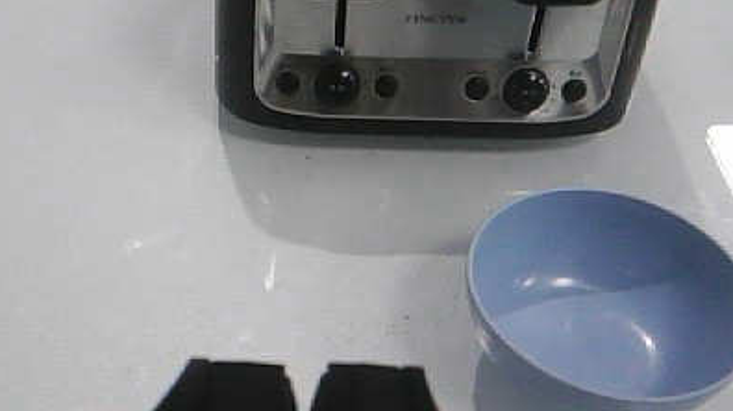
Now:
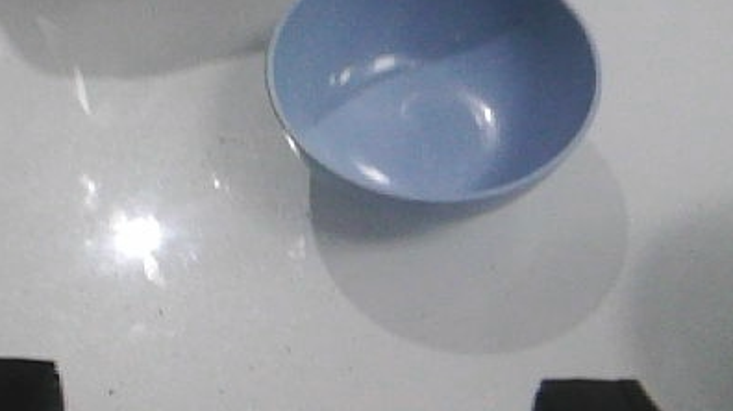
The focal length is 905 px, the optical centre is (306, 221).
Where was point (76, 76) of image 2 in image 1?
[293, 242]
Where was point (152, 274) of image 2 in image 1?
out of view
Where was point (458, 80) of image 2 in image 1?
[626, 310]
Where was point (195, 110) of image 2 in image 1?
[387, 288]
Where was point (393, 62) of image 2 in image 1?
[571, 283]
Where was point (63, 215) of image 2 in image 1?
[262, 349]
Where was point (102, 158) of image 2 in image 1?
[303, 309]
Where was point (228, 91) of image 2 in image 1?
[418, 279]
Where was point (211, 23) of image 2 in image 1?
[412, 222]
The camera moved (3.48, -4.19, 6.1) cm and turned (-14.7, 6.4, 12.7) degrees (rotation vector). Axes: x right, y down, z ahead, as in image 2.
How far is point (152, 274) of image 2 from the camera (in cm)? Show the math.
Same point in image 1: out of view, so can't triangulate
Estimated depth ≈ 38.6 cm
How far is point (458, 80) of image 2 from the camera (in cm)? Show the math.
Same point in image 1: (626, 310)
Lens distortion: small
Corrected for the turn = (626, 310) rotated by (14.7, -6.4, -12.7) degrees = (507, 18)
Shift in y = 18 − 80 = -62 px
Pixels from centre = 18 − 221 = -203 px
Depth = (focal length × move down − pixels from centre × move ahead) / shift = (905 × (-4.19) − (-203) × 6.1) / (-62) = (-3791.95 − (-1238.3)) / (-62) = -2553.65 / (-62) = 41.2 cm
